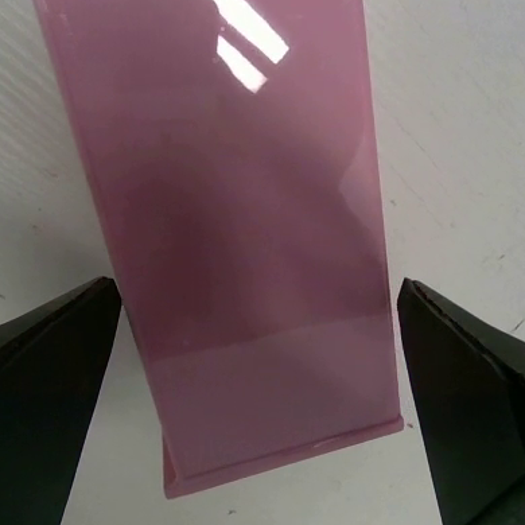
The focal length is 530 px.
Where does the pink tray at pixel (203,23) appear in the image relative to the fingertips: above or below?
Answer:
Above
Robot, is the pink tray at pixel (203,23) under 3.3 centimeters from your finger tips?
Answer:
No
